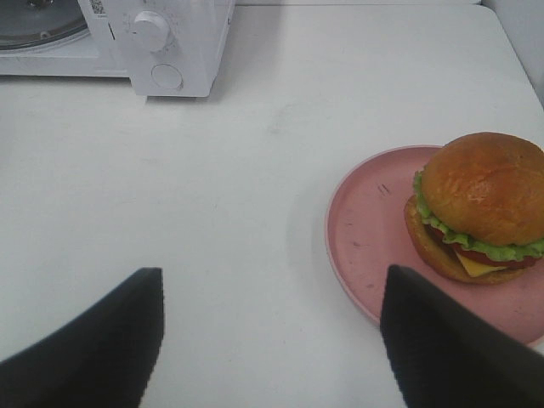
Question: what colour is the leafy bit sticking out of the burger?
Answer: the leafy bit is green.

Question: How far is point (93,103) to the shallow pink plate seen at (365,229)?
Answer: Approximately 37.1 centimeters.

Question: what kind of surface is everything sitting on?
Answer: everything is on a smooth, plain white surface.

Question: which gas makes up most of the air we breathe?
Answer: nitrogen

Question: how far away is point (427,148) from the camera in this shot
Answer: Roughly 42.5 centimeters.

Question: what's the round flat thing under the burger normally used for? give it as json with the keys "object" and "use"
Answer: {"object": "plate", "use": "holding or serving food"}

